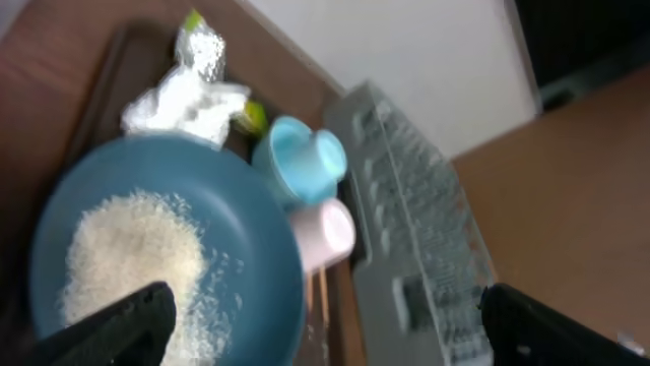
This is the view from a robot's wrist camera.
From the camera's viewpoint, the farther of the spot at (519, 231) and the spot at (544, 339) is the spot at (519, 231).
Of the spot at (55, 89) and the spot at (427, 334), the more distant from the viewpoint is the spot at (427, 334).
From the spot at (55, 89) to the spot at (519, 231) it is 111.3 cm.
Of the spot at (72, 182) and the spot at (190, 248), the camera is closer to the spot at (72, 182).
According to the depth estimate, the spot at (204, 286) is 27.4 cm from the camera.
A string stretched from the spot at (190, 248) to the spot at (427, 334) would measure 29.7 cm.
